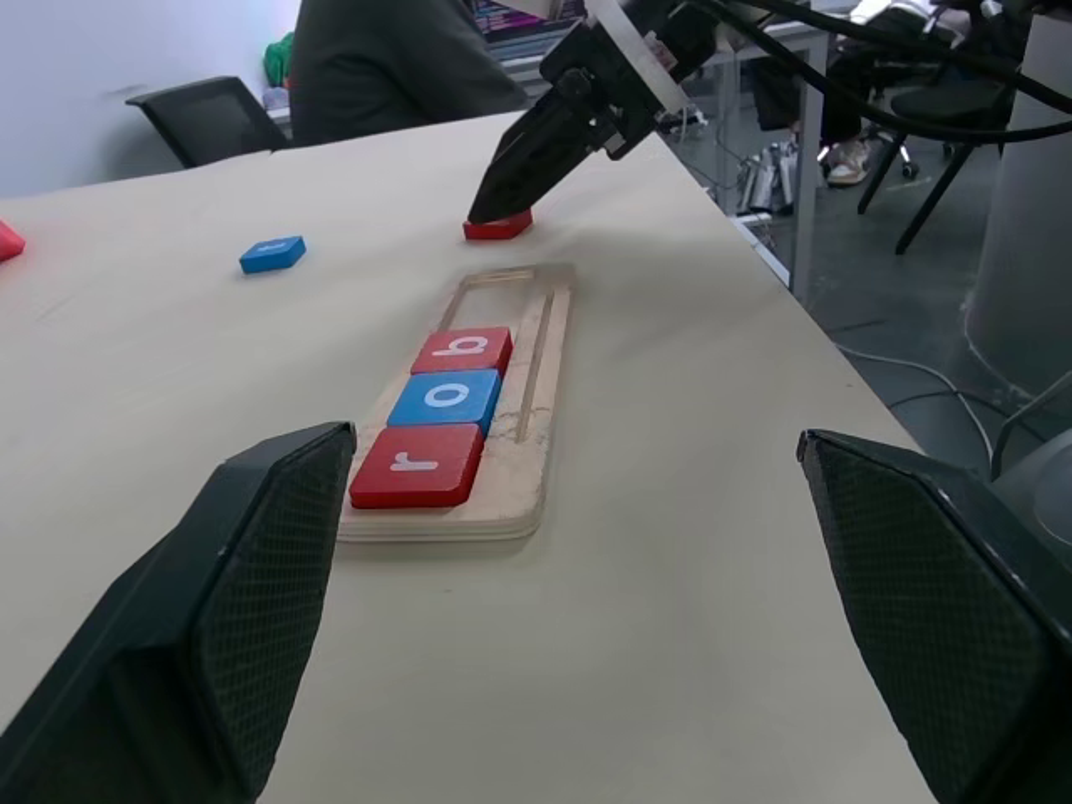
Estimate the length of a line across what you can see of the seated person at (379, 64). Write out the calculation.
Real size ≈ 30.3 cm
Edge pixels: (291, 74), (487, 53)
Size in the image = √((487 − 291)² + (74 − 53)²) = 197 px
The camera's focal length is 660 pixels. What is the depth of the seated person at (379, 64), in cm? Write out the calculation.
Depth = focal length × real size ÷ size in the image = 660 × 30.3 ÷ 197 = 101.5 cm
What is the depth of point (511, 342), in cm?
24.5
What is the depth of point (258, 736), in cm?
6.8
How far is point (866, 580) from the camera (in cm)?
8.3
